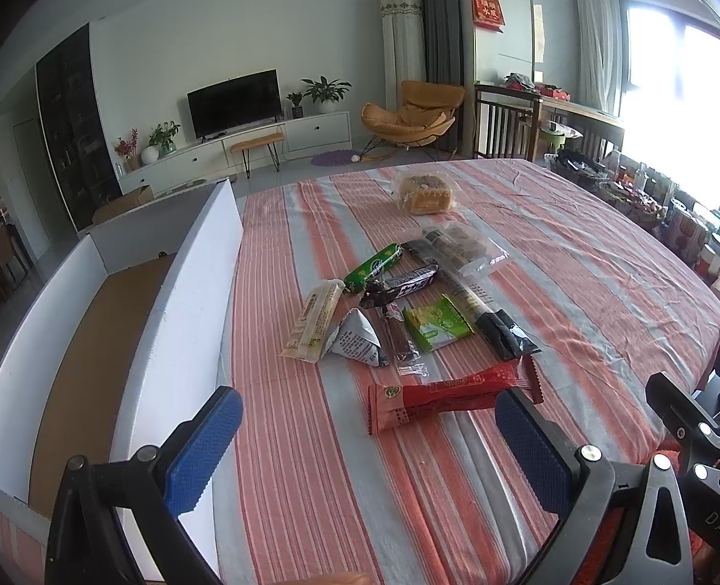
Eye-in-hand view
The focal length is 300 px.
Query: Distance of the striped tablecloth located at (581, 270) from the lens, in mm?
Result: 334 mm.
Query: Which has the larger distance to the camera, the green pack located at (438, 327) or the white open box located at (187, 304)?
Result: The green pack.
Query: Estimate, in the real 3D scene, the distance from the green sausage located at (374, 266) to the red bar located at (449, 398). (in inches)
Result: 7.1 in.
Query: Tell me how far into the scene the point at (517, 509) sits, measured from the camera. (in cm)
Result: 14.6 cm.
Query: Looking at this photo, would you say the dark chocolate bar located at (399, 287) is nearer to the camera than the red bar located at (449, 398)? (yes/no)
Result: No.
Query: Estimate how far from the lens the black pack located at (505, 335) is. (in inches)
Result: 9.8 in.
